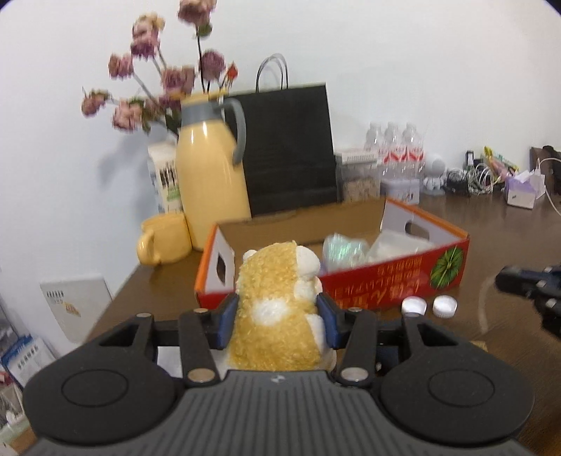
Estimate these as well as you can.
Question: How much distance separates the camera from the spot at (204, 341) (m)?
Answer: About 0.078 metres

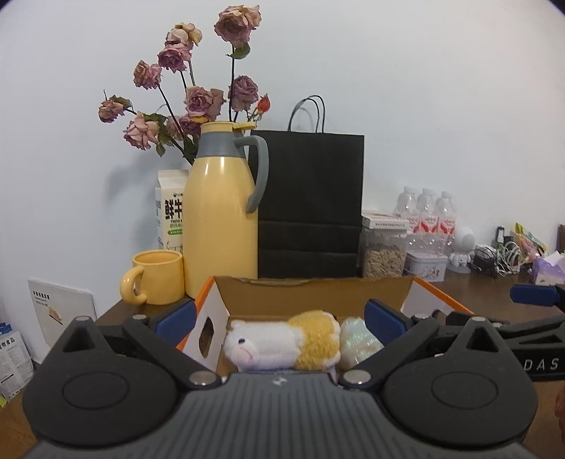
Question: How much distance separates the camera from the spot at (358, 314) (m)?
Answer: About 0.400 metres

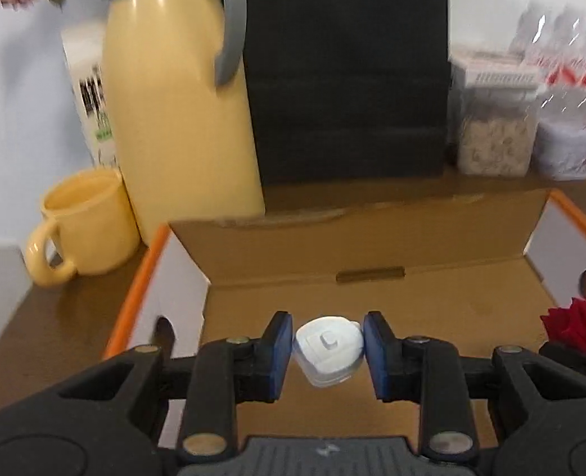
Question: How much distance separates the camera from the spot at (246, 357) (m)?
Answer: About 0.106 metres

